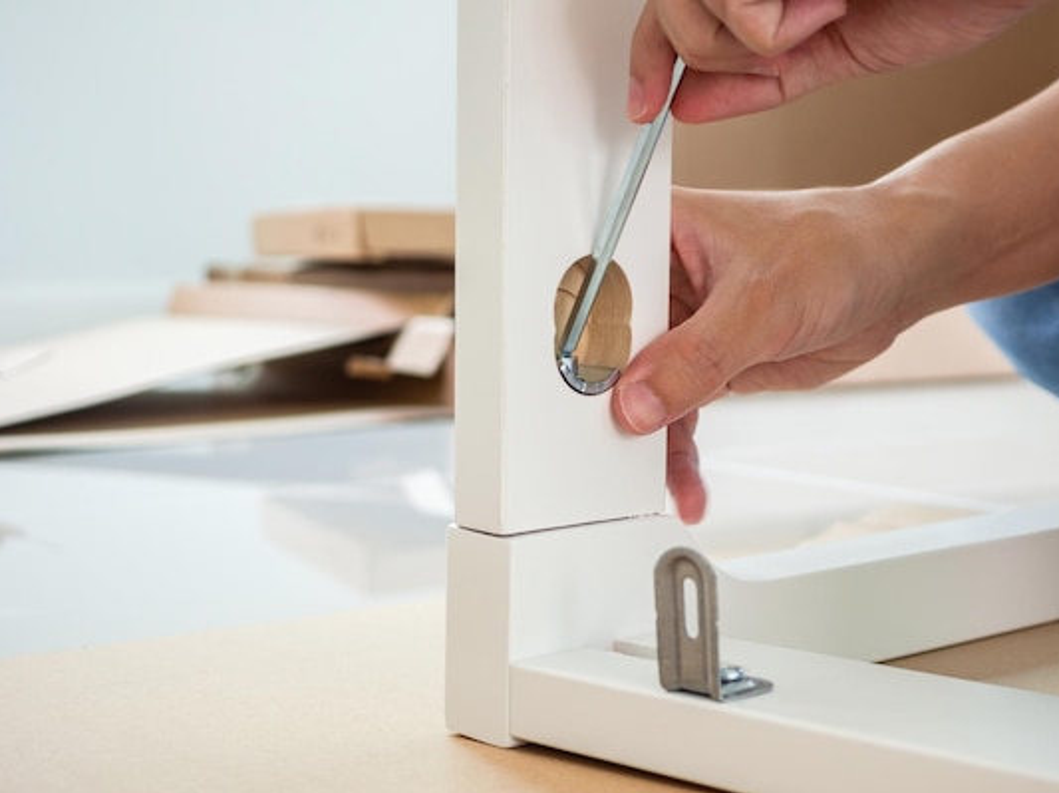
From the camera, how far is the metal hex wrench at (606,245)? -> 31.3 in
